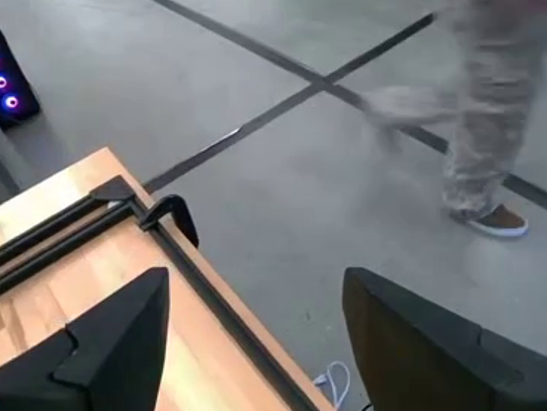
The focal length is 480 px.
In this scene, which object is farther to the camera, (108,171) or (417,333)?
(108,171)

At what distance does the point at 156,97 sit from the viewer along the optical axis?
2483 mm

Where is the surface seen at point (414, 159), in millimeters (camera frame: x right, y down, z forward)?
(551, -182, 1983)

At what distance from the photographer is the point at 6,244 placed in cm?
70.5

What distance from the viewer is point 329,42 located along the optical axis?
8.668 feet

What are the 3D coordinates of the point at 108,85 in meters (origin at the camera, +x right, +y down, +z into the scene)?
(-0.926, -0.676, 2.615)

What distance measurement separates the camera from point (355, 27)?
2720mm

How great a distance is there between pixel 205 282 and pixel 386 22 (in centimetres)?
245.0

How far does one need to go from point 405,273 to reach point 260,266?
480mm

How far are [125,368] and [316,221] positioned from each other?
1747 millimetres

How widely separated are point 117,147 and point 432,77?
1.514 meters

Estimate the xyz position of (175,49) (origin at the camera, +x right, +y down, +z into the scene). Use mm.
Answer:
(-580, -919, 2791)

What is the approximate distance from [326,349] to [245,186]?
769 millimetres

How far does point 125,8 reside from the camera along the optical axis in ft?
10.620

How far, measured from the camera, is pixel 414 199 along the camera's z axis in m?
1.838

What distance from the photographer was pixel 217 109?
235.3 cm

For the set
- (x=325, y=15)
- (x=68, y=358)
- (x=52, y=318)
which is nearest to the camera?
(x=68, y=358)

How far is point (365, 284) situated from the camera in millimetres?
98

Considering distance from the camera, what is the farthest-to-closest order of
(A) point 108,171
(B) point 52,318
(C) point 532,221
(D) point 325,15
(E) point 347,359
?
1. (D) point 325,15
2. (C) point 532,221
3. (E) point 347,359
4. (A) point 108,171
5. (B) point 52,318

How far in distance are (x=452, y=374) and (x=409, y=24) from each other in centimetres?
287.2

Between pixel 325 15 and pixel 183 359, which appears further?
pixel 325 15

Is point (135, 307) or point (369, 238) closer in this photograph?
point (135, 307)

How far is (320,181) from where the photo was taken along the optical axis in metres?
1.951
